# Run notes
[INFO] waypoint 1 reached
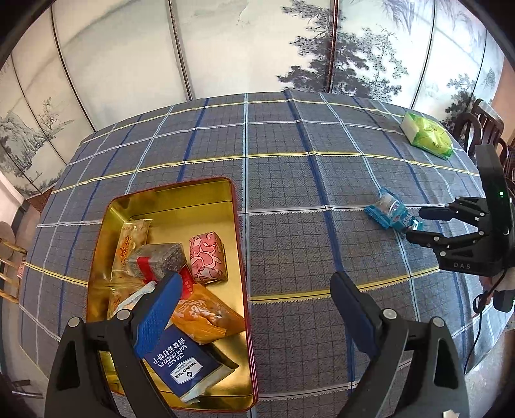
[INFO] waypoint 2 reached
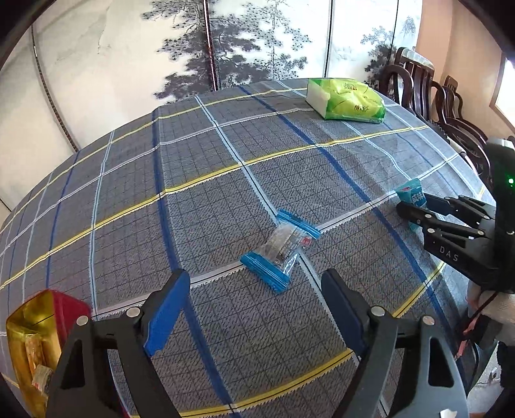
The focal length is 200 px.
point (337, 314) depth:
3.2 in
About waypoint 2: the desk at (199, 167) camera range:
9.1 in
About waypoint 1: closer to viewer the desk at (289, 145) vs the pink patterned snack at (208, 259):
the pink patterned snack
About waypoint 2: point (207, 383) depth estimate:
4.2 in
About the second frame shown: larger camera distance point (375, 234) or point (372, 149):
point (372, 149)
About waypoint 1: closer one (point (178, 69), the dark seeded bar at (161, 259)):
the dark seeded bar at (161, 259)
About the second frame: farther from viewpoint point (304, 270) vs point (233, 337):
point (304, 270)
